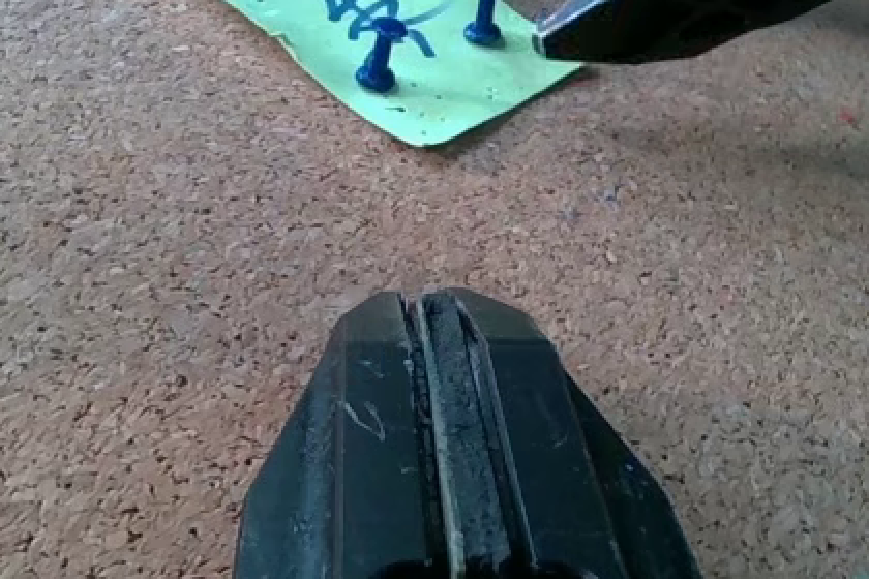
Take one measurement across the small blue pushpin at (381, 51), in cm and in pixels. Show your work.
Real span ≈ 1.4 cm
Opposite edges: (372, 90), (390, 18)
Apparent span = √((390 − 372)² + (90 − 18)²) = 74 px
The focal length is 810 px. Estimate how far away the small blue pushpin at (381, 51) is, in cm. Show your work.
Depth = focal length × real span ÷ apparent span = 810 × 1.4 ÷ 74 = 15.3 cm
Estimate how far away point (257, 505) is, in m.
0.071
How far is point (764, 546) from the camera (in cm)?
10.0
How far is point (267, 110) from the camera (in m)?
0.145
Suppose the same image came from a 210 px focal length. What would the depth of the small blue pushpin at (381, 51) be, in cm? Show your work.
Depth = focal length × real span ÷ apparent span = 210 × 1.4 ÷ 74 = 4.0 cm
